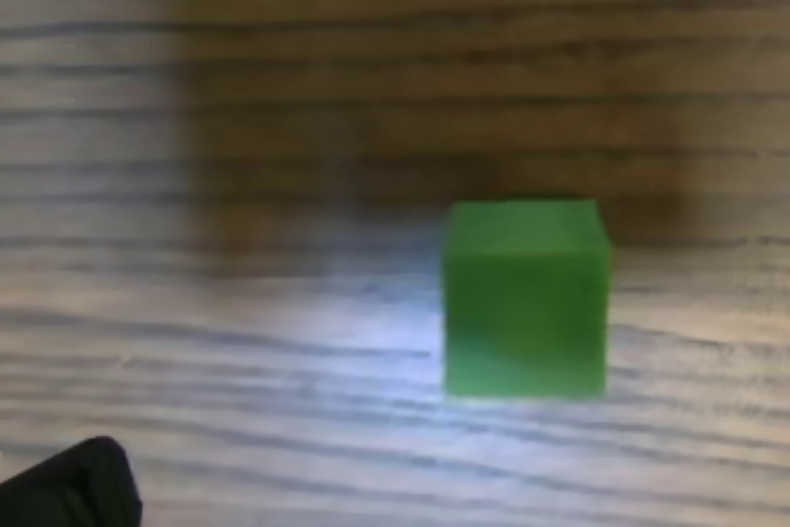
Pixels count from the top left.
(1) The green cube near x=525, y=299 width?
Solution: approx. 26 millimeters
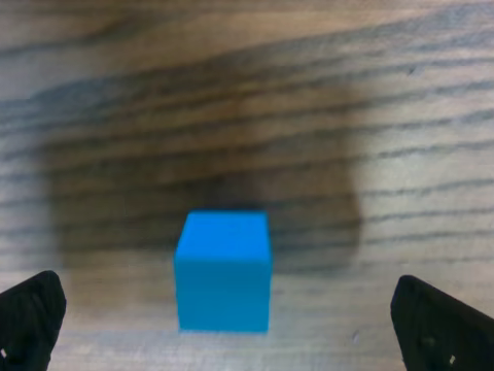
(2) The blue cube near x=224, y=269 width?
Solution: approx. 26 millimeters
